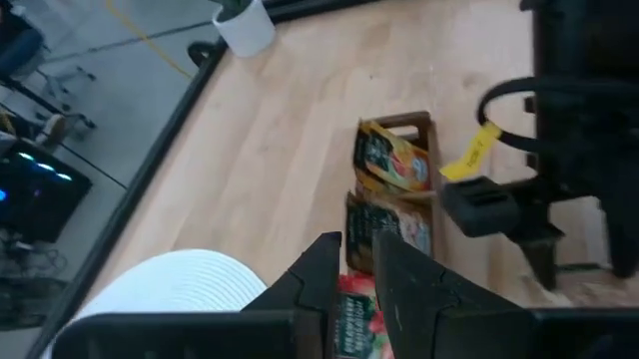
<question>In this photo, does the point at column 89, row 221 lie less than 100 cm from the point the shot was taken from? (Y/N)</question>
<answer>N</answer>
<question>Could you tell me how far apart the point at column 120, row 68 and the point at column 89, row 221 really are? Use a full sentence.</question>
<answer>Between the point at column 120, row 68 and the point at column 89, row 221, the distance is 189.1 cm.</answer>
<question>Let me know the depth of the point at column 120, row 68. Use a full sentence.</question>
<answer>In this image, the depth of the point at column 120, row 68 is roughly 319.8 cm.</answer>
